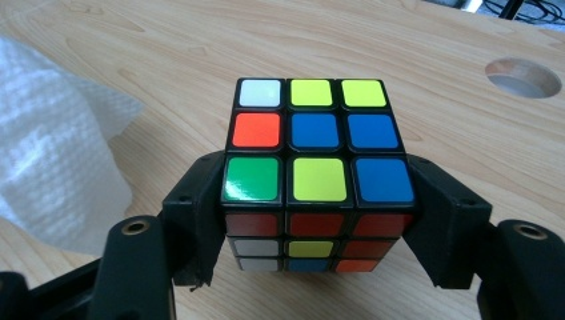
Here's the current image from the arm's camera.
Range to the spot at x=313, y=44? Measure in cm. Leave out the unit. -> 25.9
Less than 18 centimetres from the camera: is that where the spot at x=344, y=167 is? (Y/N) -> Y.
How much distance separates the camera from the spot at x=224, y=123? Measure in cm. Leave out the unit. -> 20.3
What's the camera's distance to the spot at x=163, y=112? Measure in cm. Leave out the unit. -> 21.3
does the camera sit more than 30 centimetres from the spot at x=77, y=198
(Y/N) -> N.
